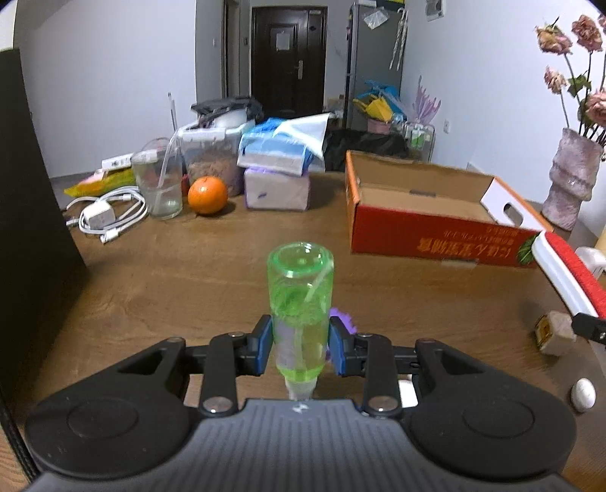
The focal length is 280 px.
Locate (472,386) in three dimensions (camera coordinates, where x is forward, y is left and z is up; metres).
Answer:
(0.059, -0.046, -0.036)

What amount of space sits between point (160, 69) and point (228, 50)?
156.6 centimetres

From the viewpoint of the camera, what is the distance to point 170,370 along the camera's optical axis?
72 mm

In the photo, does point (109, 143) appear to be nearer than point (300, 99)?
Yes

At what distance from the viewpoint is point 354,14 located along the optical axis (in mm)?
2059

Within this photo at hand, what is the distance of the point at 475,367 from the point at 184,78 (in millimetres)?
2840

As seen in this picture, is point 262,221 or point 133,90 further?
point 133,90

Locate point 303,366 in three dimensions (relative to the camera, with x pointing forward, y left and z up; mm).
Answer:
(139, -1, -59)

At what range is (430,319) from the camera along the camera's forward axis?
0.904ft

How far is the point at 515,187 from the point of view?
0.979 meters

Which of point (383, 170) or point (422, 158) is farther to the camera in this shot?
point (422, 158)

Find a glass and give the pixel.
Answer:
(159, 182)

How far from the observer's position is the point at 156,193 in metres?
0.402

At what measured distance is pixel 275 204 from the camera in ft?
1.465

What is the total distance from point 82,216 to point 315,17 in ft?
15.339

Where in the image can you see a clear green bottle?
(301,299)

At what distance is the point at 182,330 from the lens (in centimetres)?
25.6

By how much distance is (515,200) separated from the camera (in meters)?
0.414

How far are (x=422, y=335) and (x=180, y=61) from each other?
280.4 centimetres
